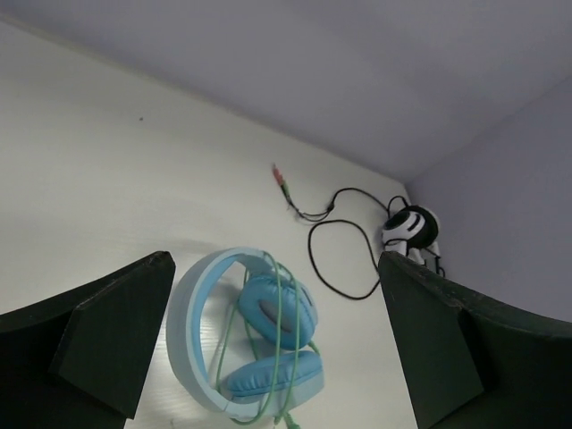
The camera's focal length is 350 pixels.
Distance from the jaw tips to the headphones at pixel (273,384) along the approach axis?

0.010 meters

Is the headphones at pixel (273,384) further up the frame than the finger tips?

no

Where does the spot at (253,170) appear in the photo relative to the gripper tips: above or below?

above

